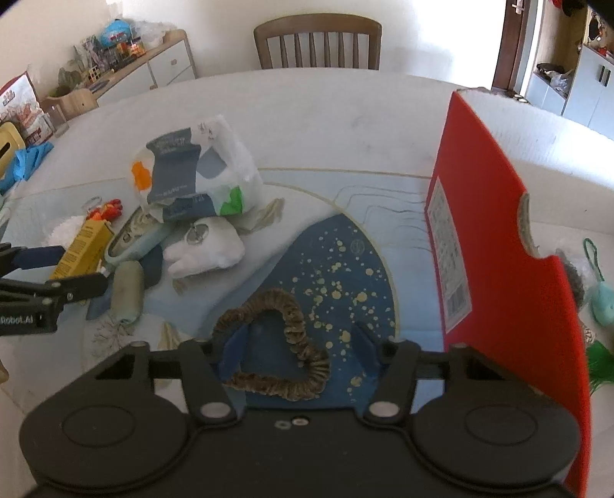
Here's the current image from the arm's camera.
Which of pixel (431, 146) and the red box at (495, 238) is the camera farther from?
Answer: Pixel (431, 146).
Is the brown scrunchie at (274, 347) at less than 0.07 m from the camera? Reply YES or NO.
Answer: NO.
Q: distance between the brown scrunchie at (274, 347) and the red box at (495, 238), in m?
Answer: Around 0.137 m.
